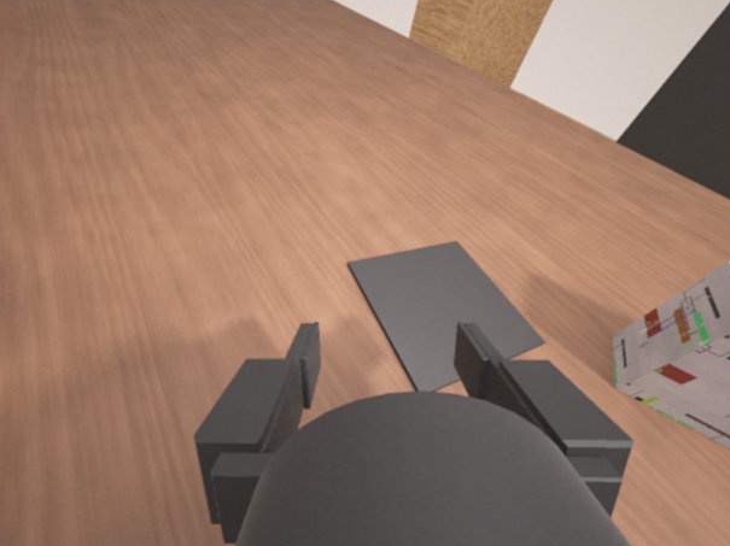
So how far away from us is the tile @ (432, 307) in this picture?
A. 20.5 cm
B. 49.2 cm
C. 13.2 cm
D. 31.8 cm
Answer:
A
depth from camera for the spot at (293, 282)
A. 20.0 cm
B. 10.7 cm
C. 37.4 cm
D. 5.7 cm
Answer:
A
What's the camera's distance to the spot at (281, 123)?
A. 49.0 cm
B. 34.8 cm
Answer:
B
Is the spot at (264, 338) more than 8 cm from where the picture was taken?
A. No
B. Yes
Answer:
B
